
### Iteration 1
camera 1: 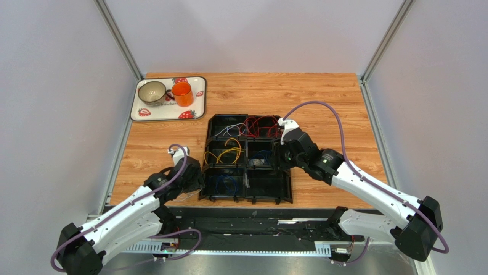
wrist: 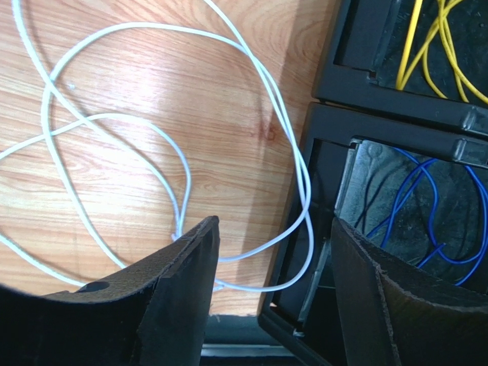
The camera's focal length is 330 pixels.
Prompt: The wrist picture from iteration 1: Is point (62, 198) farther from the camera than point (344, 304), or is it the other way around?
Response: Point (62, 198) lies farther out.

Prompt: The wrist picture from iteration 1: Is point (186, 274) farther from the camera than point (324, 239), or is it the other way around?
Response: It's point (324, 239).


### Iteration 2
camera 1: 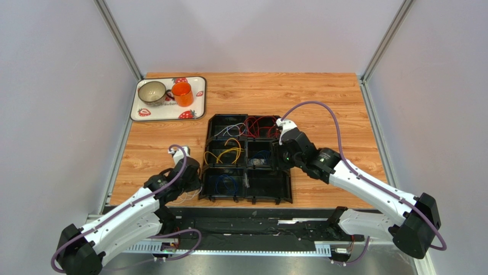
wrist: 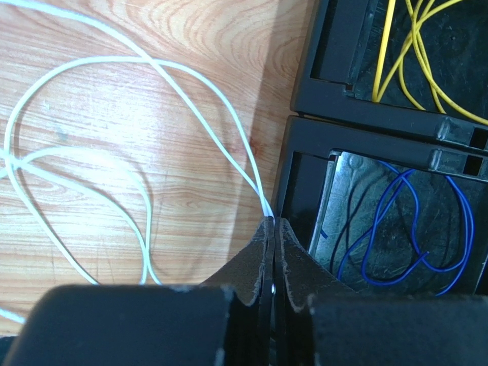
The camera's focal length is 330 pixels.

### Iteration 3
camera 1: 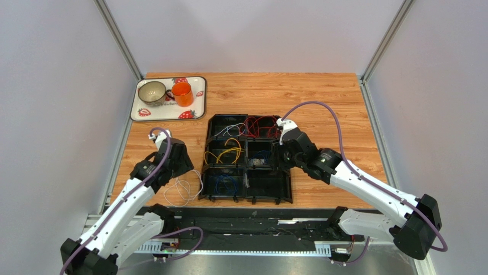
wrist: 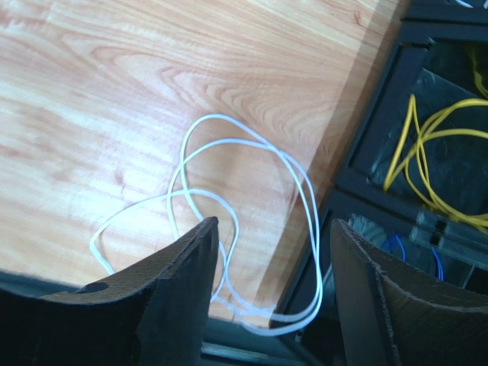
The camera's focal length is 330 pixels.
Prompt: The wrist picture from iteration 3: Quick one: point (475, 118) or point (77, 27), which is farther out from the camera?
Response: point (475, 118)

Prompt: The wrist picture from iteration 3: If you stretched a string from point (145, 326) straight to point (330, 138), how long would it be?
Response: Estimated: 0.213 m.

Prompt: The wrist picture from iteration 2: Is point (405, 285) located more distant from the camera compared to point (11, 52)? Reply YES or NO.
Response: YES

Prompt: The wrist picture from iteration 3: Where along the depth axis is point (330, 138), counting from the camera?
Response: 0.252 m or so.

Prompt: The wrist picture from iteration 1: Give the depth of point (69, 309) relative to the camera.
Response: About 0.045 m.

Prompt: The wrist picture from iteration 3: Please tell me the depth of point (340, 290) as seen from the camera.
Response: Depth: 0.120 m.

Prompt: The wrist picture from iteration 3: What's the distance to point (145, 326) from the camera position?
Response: Around 0.068 m.

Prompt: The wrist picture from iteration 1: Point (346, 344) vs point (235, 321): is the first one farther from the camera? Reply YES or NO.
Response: NO

